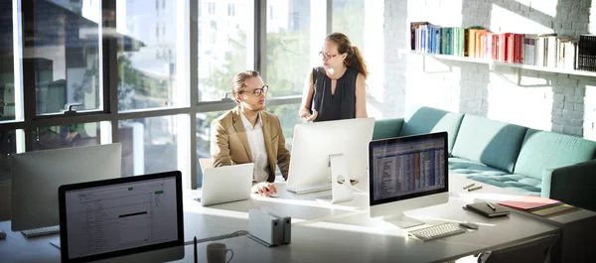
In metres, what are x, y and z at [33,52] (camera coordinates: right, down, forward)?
(-2.07, -0.62, 5.81)

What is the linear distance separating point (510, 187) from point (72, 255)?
11.9ft

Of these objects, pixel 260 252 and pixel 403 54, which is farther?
pixel 403 54

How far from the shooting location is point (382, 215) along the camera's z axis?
3680mm

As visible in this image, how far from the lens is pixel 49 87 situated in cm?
593

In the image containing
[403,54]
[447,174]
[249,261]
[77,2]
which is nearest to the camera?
[249,261]

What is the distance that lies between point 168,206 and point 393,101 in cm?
486

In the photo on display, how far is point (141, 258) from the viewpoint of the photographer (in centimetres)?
300

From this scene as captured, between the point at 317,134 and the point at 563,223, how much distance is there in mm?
1334

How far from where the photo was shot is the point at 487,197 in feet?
13.9

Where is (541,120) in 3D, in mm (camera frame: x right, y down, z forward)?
(2006, -90, 6105)

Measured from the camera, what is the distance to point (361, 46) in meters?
7.75

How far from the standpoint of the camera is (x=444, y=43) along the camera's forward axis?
670 cm

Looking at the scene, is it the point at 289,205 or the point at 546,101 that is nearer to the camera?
the point at 289,205

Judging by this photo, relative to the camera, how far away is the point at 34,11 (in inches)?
227

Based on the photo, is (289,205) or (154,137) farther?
(154,137)

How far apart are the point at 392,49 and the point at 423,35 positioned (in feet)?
2.17

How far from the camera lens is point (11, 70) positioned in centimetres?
573

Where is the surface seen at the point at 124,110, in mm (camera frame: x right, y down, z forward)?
(-1475, -177, 6312)

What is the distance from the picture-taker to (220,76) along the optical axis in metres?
6.84

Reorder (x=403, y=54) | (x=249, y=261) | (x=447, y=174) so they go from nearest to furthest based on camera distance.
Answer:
(x=249, y=261) → (x=447, y=174) → (x=403, y=54)

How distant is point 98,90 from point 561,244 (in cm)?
395

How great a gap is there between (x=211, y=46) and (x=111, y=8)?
1.01 meters
